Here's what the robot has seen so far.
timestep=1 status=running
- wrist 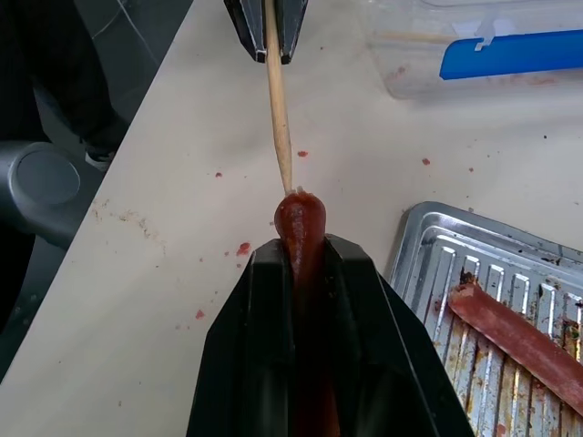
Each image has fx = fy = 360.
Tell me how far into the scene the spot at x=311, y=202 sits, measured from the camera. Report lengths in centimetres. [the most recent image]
The distance from the camera to the spot at x=311, y=202 is 9.2 centimeters.
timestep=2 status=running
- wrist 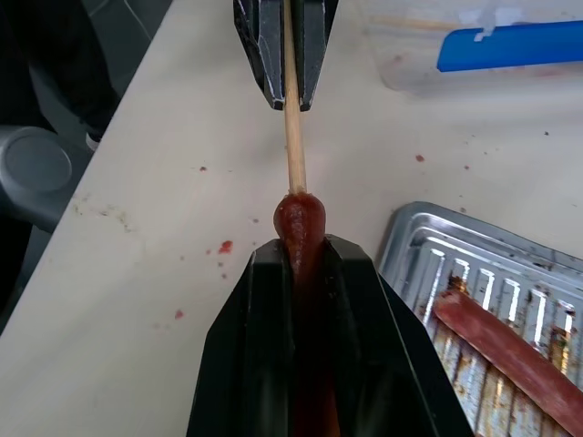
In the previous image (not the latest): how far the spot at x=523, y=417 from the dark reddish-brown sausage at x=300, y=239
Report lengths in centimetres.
The distance separating the spot at x=523, y=417 and the dark reddish-brown sausage at x=300, y=239 is roughly 14.4 centimeters.
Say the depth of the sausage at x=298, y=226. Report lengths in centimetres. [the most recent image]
Seen from the camera, the sausage at x=298, y=226 lies at a depth of 8.8 centimeters.
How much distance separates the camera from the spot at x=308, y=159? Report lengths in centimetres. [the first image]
The spot at x=308, y=159 has a depth from the camera of 21.9 centimeters.
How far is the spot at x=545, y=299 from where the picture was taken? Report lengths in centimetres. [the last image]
The distance between the lens and the spot at x=545, y=299 is 16.9 centimeters.
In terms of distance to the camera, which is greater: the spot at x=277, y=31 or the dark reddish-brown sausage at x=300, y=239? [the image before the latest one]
Of the spot at x=277, y=31 and the dark reddish-brown sausage at x=300, y=239, the one with the larger depth is the spot at x=277, y=31.
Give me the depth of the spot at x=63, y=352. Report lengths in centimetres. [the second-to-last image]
The spot at x=63, y=352 is at a depth of 17.0 centimeters.
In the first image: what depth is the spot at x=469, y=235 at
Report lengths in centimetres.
The camera is separated from the spot at x=469, y=235 by 18.8 centimeters.
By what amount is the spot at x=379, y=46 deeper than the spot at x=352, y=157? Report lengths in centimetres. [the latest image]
Measured from the camera, the spot at x=379, y=46 sits behind the spot at x=352, y=157 by 3.6 centimeters.
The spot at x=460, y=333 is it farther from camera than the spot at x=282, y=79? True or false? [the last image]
true
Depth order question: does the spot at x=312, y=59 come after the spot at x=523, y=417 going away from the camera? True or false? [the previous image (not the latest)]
true
